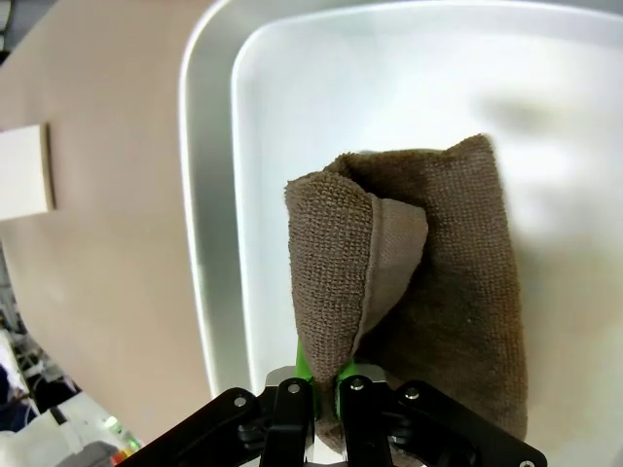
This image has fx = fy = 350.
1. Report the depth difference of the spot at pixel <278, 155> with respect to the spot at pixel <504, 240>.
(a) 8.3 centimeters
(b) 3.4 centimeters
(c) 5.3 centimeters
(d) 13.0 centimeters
c
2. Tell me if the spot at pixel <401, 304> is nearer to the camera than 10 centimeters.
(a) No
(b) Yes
a
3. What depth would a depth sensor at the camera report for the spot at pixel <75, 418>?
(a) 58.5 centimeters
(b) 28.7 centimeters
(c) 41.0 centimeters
a
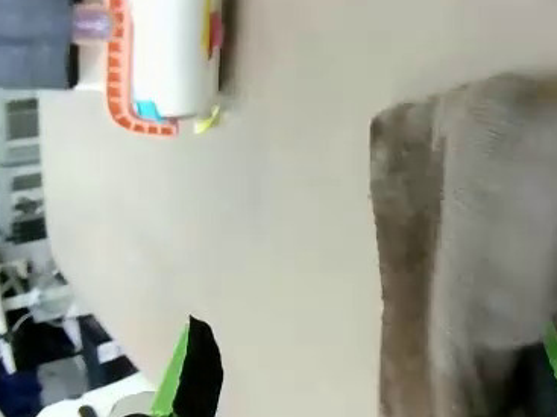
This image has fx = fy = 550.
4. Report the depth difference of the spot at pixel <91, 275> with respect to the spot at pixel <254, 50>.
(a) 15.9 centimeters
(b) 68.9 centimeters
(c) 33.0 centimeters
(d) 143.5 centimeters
c
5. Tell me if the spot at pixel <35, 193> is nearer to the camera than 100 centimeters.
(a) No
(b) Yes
a
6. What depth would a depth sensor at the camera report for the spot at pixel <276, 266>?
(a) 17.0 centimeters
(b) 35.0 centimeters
b
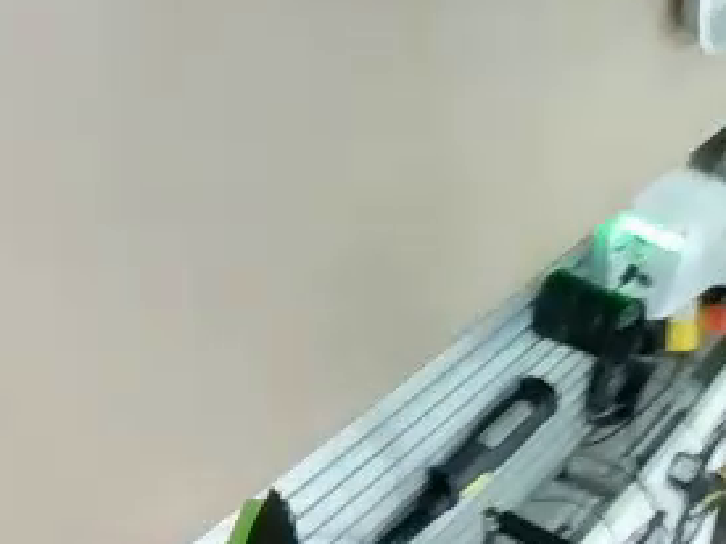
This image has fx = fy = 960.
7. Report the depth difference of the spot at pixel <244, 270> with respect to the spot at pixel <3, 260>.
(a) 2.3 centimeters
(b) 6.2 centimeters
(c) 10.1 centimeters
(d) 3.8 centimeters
c
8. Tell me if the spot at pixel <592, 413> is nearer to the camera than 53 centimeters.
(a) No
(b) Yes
a
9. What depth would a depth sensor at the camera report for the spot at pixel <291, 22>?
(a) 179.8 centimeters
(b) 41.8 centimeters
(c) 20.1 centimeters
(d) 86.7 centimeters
b
